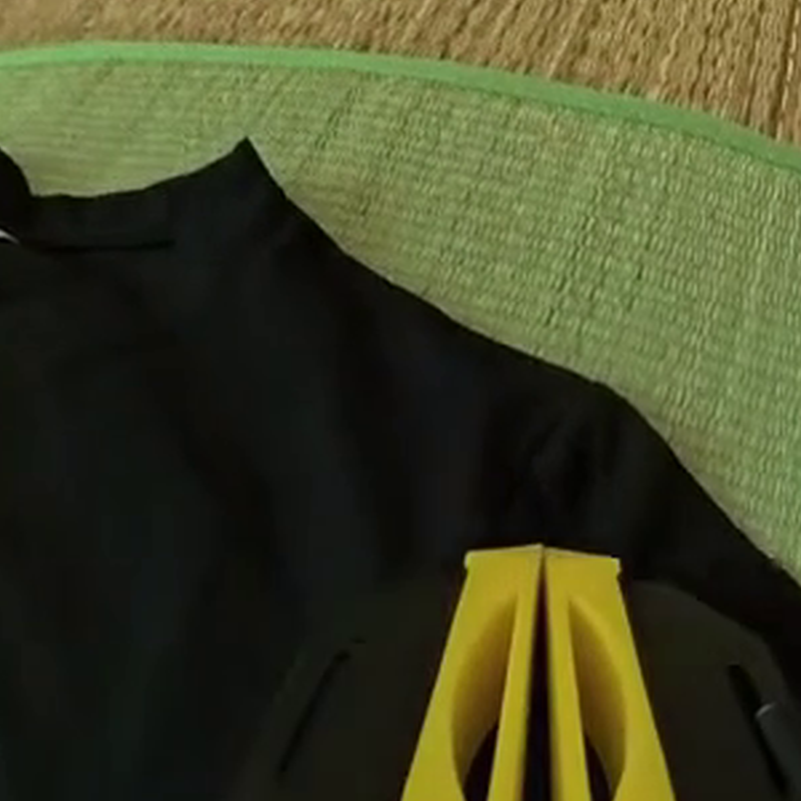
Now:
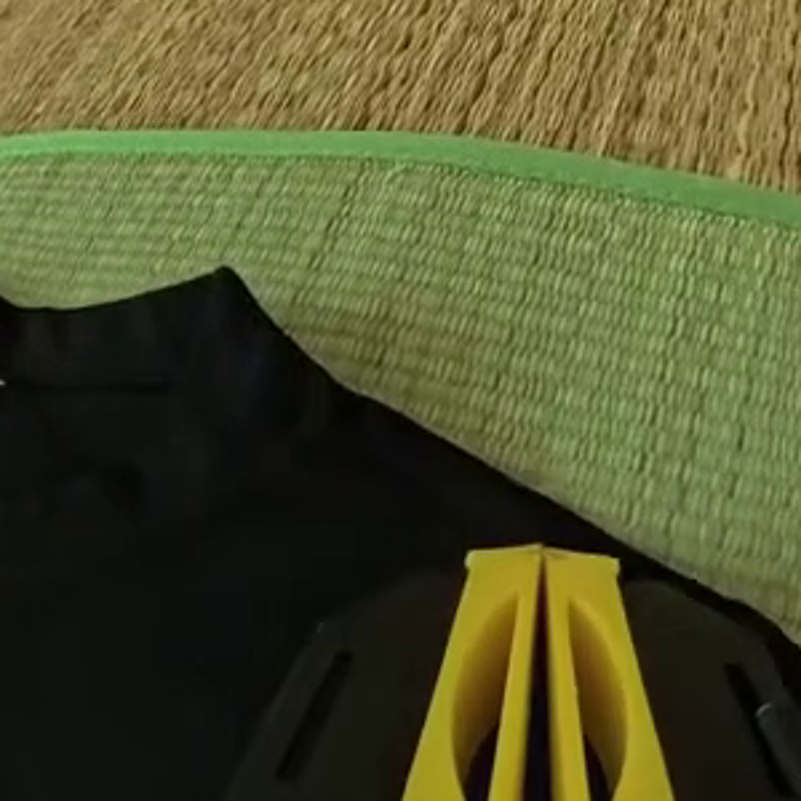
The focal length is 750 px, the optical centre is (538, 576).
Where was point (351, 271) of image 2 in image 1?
[347, 148]
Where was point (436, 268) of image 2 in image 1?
[415, 149]
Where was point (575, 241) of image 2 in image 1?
[524, 136]
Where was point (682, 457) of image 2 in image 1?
[594, 282]
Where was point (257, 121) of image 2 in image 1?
[279, 41]
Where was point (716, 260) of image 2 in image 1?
[632, 153]
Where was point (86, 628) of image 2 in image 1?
[107, 391]
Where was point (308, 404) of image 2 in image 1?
[308, 229]
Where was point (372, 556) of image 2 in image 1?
[348, 330]
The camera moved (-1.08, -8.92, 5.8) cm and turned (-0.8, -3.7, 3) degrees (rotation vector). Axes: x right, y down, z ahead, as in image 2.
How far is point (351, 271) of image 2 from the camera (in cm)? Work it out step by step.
Same point in image 1: (347, 148)
Lens distortion: too large to triangulate
Depth ≈ 26.6 cm
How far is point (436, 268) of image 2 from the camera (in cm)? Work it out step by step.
Same point in image 1: (415, 149)
Lens distortion: too large to triangulate
Depth ≈ 26.3 cm
